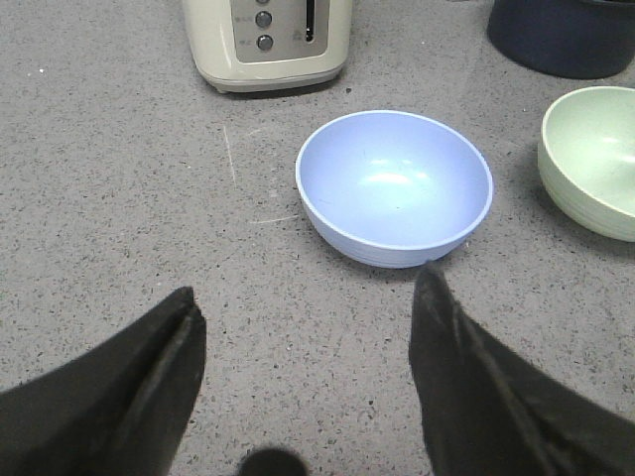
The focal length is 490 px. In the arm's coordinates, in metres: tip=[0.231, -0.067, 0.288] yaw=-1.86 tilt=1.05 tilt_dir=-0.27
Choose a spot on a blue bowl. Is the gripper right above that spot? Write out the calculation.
Blue bowl: at (394, 186)
Spot straight below the gripper: below the picture
Gap right in the picture ≈ 0.060 m
Gap up in the picture ≈ 0.219 m
Picture right, in the arm's axes = (cos(yaw), sin(yaw)) = (cos(-1.86), sin(-1.86)) = (-0.285, -0.958)
Picture up, in the arm's axes = (-sin(yaw), cos(yaw)) = (0.958, -0.285)
Move = gap right × picture right + gap up × picture up = 0.060 × (-0.285, -0.958) + 0.219 × (0.958, -0.285) = (0.193, -0.120) m
New position = tip + move = (0.231, -0.067) + (0.193, -0.120) = (0.424, -0.187) m
Distance to move = √(0.193² + (-0.120)²) = 0.227 m
Lined up (within 0.02 m)? 0.227 ≥ 0.02, so no
